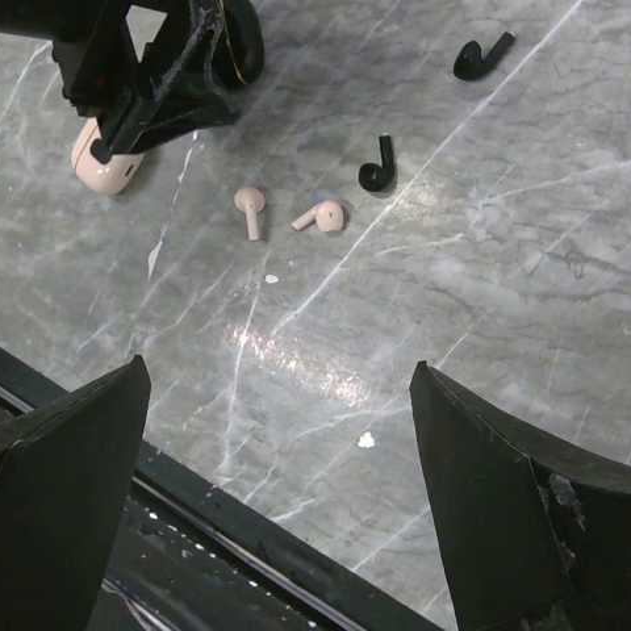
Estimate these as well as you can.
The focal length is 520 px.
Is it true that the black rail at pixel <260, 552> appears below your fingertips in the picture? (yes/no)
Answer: Yes.
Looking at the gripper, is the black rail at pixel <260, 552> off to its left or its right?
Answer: Left, that's it.
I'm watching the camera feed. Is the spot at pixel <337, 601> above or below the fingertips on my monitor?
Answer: The spot at pixel <337, 601> appears below the fingertips in the 2D image.
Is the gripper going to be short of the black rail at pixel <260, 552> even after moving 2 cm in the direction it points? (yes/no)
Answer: no
